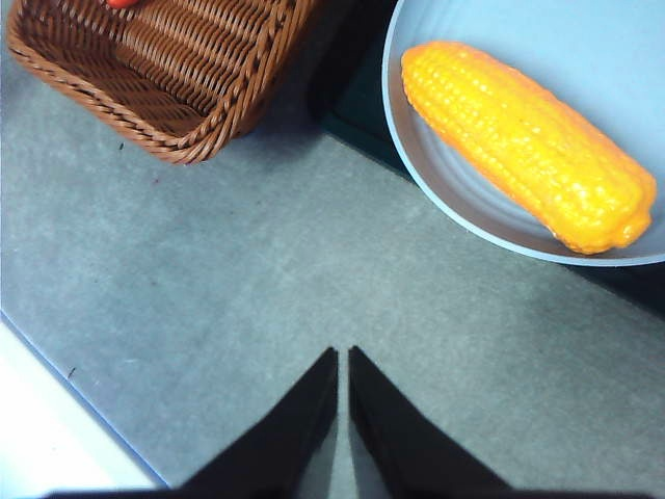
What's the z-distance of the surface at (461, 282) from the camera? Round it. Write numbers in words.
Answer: Twenty-four centimetres.
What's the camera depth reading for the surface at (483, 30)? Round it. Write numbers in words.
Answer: Twenty-six centimetres.
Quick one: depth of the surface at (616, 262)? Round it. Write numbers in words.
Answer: Nineteen centimetres.
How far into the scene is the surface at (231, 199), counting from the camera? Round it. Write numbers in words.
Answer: Thirty centimetres.
